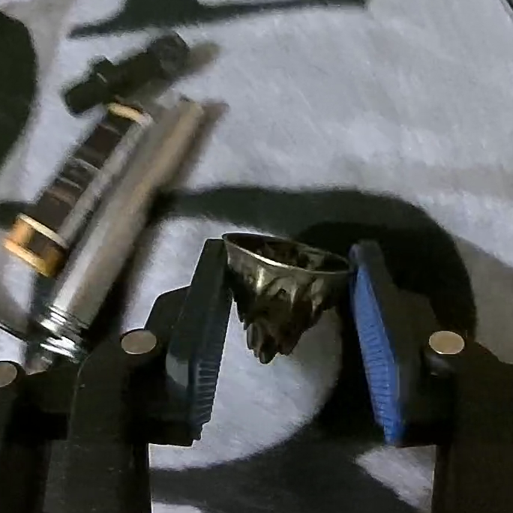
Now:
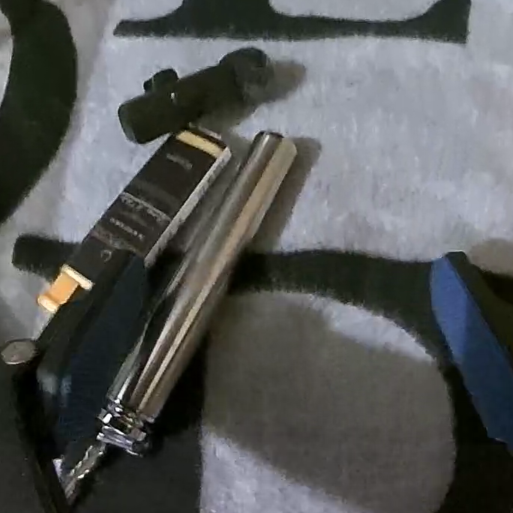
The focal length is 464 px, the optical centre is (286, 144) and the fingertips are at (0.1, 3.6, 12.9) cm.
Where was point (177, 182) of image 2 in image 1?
[108, 144]
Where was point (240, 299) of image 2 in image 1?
[154, 228]
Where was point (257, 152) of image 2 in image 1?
[169, 115]
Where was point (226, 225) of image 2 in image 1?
[139, 174]
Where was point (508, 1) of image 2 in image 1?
out of view
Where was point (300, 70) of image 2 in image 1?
[213, 46]
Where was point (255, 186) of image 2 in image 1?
[166, 141]
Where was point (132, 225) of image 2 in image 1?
[73, 180]
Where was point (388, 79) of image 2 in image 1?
[290, 44]
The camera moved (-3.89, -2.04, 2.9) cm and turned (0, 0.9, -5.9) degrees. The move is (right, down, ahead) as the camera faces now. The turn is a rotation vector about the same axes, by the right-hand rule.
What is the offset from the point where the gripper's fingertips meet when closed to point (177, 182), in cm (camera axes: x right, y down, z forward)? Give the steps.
In image 1: (108, 144)
Lens distortion: too large to triangulate
Depth ≈ 14.7 cm
Right of the camera = (x − centre x) × depth / focal length = (177 − 286) × 14.7 / 464 = -3.5 cm
Down from the camera = (y − centre y) × depth / focal length = (182 − 144) × 14.7 / 464 = 1.2 cm
Offset = (right, down, depth) − fingertips = (-3.5, 1.2, 14.7) − (0.1, 3.6, 12.9) = (-3.6, -2.4, 1.8) cm
Between the fingers? no
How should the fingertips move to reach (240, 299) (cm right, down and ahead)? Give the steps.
In image 1: (154, 228)
Lens distortion: small
With the camera's turn undone = (154, 228) rotated by (0, -0.9, 5.9) degrees = (138, 214)
Disparity in x = 138 − 240 = -102 px
Pixels from centre = 138 − 286 = -148 px
Depth = (focal length × move right − pixels from centre × move ahead) / disparity = (464 × (-3.89) − (-148) × 2.9) / (-102) = (-1804.96 − (-429.2)) / (-102) = -1375.76 / (-102) = 13.5 cm
Right of the camera ≈ -1.4 cm
Down from the camera ≈ 4.7 cm
Offset = (right, down, depth) − fingertips = (-1.4, 4.7, 13.5) − (0.1, 3.6, 12.9) = (-1.5, 1.1, 0.6) cm
Between the fingers? maybe
